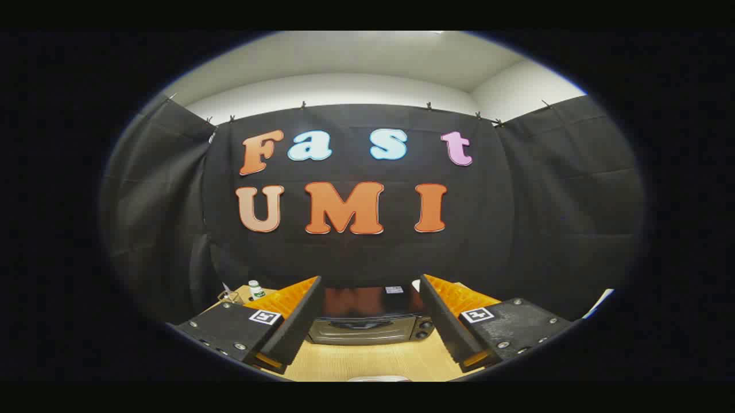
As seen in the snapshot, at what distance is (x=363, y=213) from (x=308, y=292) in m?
0.738

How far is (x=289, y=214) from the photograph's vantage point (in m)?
0.883

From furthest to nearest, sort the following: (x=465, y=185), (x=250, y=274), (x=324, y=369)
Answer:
(x=250, y=274) > (x=465, y=185) > (x=324, y=369)

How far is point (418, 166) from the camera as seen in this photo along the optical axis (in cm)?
75.0

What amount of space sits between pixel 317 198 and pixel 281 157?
364 millimetres

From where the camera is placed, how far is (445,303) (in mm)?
89

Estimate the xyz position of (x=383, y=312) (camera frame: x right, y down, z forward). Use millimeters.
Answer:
(94, 215, 406)

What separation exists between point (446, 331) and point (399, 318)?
0.343 meters

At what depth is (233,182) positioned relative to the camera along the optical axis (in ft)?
2.880

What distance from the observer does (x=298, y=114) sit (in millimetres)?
783

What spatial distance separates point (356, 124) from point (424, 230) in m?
0.701

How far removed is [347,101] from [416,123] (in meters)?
0.440

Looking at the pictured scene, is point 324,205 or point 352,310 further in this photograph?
point 324,205

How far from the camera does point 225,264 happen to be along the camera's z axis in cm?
89.0

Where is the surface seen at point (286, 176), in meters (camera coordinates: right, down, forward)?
(-0.362, -0.334, 0.850)

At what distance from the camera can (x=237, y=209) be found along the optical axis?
914mm

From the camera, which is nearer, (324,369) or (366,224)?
(324,369)

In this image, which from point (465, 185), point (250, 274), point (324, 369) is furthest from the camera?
point (250, 274)

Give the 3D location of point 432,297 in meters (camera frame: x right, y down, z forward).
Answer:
(0.065, 0.049, 0.108)

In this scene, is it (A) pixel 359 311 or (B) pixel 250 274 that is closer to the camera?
(A) pixel 359 311

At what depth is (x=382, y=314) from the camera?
1.317 ft

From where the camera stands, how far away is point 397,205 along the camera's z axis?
2.624 feet

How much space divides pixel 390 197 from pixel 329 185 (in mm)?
320
